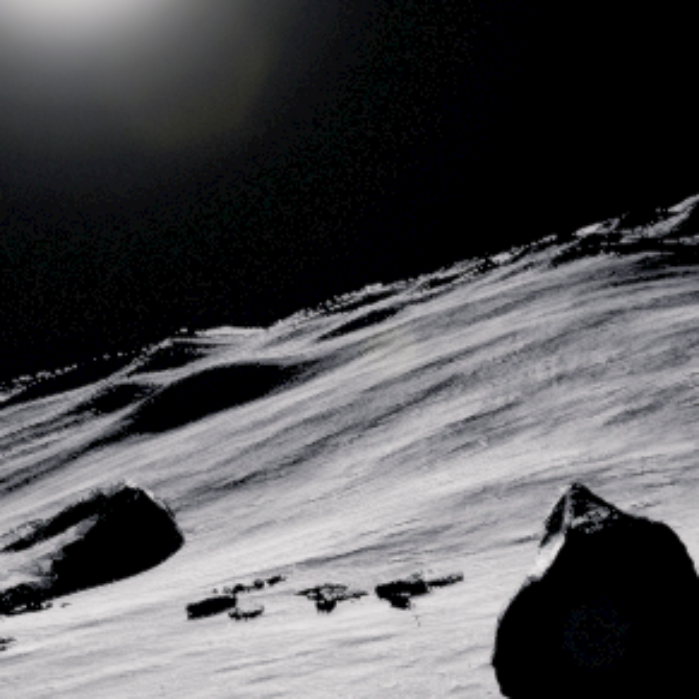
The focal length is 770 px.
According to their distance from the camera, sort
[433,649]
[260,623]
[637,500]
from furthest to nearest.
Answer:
1. [637,500]
2. [260,623]
3. [433,649]

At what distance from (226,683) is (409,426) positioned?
2169 inches

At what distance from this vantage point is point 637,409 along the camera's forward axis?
4309 centimetres

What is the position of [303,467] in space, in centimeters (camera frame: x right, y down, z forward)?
(-369, 1053, 6714)

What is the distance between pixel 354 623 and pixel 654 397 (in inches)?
1387

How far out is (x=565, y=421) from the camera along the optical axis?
46.5 meters

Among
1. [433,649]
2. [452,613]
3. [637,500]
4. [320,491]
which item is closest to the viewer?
[433,649]

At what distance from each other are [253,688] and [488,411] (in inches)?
1961

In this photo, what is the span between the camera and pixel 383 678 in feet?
35.2

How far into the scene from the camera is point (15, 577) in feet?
139

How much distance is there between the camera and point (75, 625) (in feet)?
73.6

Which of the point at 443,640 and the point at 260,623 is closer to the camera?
the point at 443,640

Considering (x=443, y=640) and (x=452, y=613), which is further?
(x=452, y=613)

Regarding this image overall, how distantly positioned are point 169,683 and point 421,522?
1662cm

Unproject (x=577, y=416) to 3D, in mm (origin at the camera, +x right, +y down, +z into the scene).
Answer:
(14389, 4320, 46711)

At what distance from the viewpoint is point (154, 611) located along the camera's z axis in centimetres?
2247

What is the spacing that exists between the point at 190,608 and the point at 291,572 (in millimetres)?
5190

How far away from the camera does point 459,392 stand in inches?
2879

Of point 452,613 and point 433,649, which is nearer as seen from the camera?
point 433,649

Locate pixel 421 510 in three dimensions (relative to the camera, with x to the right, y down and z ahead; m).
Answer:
(2.99, 6.71, 30.92)

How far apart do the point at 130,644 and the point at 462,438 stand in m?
38.4

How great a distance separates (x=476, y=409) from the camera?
62.6m

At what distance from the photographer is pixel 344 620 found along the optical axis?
15640 mm
